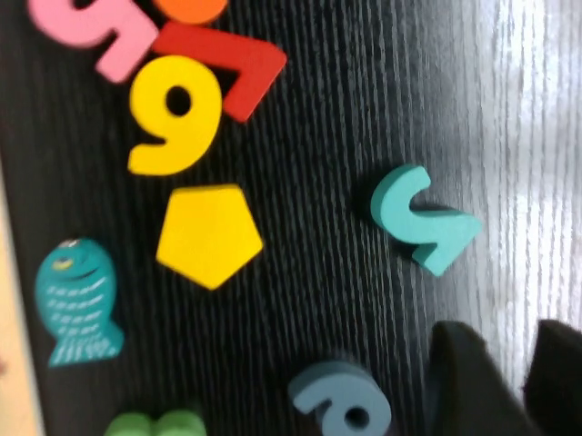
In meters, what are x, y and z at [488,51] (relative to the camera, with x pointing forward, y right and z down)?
(0.173, 0.061, -0.053)

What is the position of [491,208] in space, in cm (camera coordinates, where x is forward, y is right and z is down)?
(18.2, 6.5, -0.5)

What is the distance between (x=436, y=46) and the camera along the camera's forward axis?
170 mm

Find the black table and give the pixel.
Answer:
(318, 182)

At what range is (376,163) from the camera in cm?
17.3

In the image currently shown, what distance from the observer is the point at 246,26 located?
6.34 inches

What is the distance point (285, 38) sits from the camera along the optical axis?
163 millimetres

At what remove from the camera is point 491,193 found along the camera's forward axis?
7.13 inches

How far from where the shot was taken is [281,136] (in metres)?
0.167

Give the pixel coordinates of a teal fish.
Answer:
[77,304]

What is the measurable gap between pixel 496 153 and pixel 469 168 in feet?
0.033

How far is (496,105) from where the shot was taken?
0.176 meters

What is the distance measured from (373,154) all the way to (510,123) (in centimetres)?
4.6

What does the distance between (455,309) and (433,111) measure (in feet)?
0.217

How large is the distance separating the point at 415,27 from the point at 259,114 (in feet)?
0.178

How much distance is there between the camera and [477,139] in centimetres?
17.7
